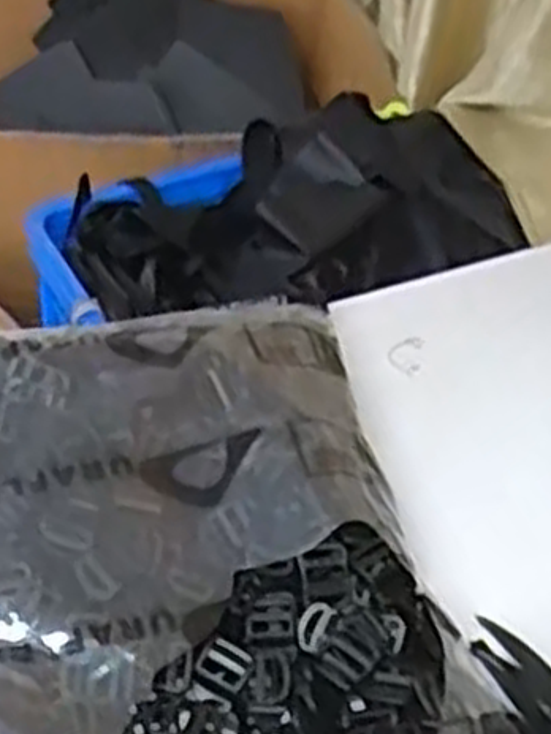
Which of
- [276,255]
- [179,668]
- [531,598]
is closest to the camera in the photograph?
[179,668]

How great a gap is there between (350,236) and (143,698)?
0.634 metres

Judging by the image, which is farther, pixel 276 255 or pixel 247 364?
pixel 276 255

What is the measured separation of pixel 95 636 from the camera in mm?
542

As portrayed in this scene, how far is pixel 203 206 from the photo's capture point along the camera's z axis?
1.169 metres

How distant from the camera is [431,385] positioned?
2.520 ft

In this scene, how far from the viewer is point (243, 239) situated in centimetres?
115.6

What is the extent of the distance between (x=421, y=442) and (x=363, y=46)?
37.47 inches

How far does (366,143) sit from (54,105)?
55.0 centimetres

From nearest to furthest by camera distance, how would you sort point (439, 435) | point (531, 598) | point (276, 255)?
point (531, 598) < point (439, 435) < point (276, 255)

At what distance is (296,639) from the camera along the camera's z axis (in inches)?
22.37

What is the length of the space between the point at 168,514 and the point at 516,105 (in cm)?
74.6

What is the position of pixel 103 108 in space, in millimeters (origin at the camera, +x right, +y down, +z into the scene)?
(-229, -338, 1600)

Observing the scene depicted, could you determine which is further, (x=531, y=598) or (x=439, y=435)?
(x=439, y=435)

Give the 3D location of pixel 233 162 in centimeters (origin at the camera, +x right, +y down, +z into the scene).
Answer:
(-4.2, -20.0, 119.3)

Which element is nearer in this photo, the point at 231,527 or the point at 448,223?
the point at 231,527

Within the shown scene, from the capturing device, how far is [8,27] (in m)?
1.515

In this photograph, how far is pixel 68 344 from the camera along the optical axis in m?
0.659

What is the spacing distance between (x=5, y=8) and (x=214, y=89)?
0.282m

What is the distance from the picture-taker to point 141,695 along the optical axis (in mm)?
535

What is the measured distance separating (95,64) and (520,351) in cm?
93.5

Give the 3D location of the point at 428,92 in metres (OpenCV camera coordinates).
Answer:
(0.168, -0.297, 1.342)

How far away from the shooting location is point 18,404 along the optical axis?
2.077ft
